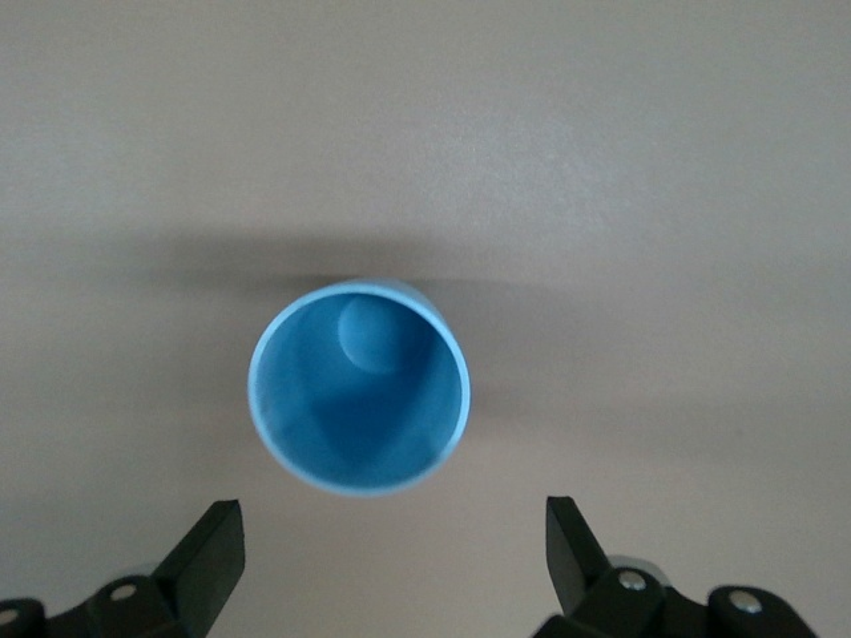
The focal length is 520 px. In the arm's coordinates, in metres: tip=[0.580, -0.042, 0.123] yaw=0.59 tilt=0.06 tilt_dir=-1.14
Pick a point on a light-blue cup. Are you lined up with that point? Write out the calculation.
Light-blue cup: at (359, 378)
Where the gripper would land: (405, 418)
Offset right in the picture ≈ -0.028 m
Offset up in the picture ≈ 0.007 m
Picture right, in the arm's axes = (cos(yaw), sin(yaw)) = (cos(0.59), sin(0.59)) = (0.831, 0.556)
Picture up, in the arm's axes = (-sin(yaw), cos(yaw)) = (-0.556, 0.831)
Move = offset right · picture right + offset up · picture up = -0.028 · (0.831, 0.556) + 0.007 · (-0.556, 0.831) = (-0.027, -0.010) m
Goal = tip + move = (0.580, -0.042) + (-0.027, -0.010) = (0.553, -0.052) m
Distance to move = √((-0.027)² + (-0.010)²) = 0.029 m
Lined up (within 0.02 m)? 0.029 ≥ 0.02, so no
